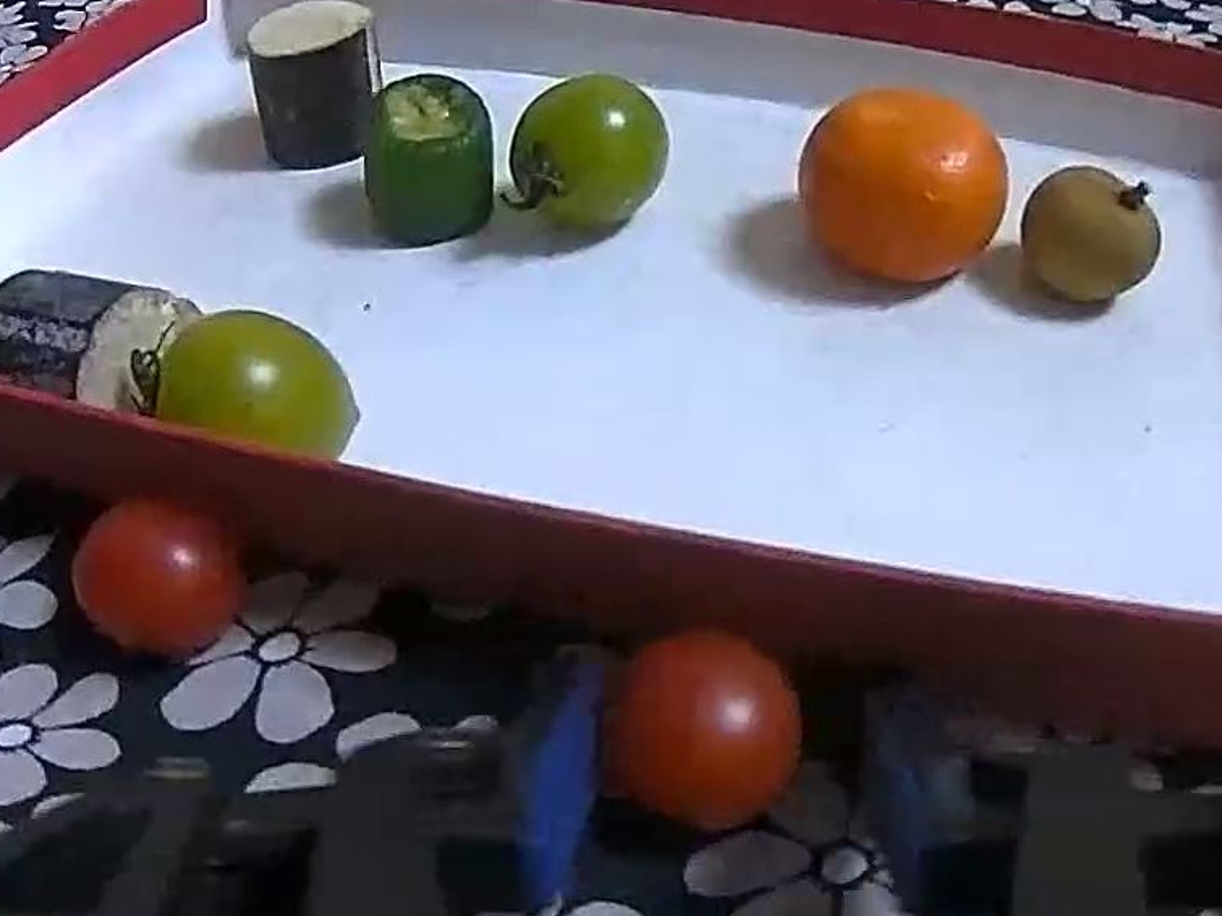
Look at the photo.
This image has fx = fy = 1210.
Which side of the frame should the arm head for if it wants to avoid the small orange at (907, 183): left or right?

left

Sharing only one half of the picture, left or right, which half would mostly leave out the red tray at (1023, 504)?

left

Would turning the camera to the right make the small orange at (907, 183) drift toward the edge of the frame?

no

